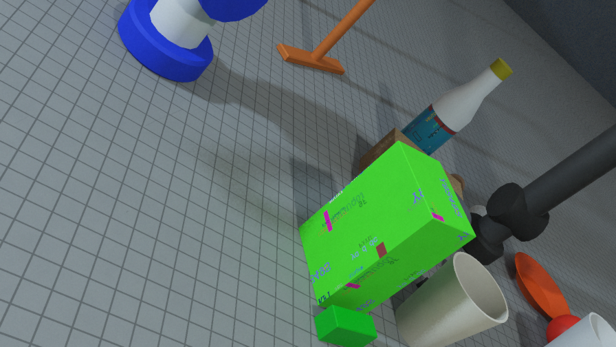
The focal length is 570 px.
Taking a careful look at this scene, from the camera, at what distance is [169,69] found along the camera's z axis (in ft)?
2.119

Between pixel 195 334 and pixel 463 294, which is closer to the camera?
pixel 195 334

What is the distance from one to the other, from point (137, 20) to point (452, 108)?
46.3 centimetres

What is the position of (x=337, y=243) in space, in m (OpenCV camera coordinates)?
(0.031, 0.072, 0.592)

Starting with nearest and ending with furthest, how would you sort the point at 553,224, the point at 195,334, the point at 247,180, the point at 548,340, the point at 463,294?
1. the point at 195,334
2. the point at 463,294
3. the point at 247,180
4. the point at 548,340
5. the point at 553,224

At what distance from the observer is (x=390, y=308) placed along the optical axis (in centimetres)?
67.2

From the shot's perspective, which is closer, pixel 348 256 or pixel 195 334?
pixel 195 334

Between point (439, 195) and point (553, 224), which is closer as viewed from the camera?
point (439, 195)

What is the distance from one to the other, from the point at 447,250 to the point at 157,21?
39.9 centimetres

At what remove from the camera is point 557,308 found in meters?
0.996

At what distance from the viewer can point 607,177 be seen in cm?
225.6

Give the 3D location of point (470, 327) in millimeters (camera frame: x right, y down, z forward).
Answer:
(172, 163, 608)

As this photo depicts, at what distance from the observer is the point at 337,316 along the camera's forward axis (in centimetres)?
55.0

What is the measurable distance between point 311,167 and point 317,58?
0.276 meters

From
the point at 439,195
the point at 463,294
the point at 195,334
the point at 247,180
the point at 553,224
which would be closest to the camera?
the point at 195,334

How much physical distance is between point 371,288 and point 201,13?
0.346 metres

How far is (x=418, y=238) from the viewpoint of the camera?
52.9cm

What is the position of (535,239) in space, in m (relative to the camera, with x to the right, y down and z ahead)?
(0.469, 0.135, 1.185)

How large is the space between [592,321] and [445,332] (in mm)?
296

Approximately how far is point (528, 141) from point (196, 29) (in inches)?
52.32

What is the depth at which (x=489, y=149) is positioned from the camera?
137.9 cm

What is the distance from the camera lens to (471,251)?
35.62 inches

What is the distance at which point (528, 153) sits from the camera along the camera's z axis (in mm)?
1616
